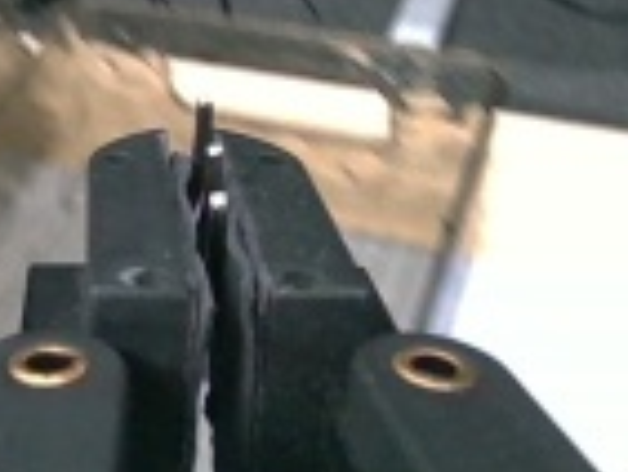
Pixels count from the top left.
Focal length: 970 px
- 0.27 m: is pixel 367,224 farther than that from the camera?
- yes
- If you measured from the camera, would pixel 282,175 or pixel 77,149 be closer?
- pixel 282,175
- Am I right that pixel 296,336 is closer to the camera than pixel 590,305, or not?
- yes
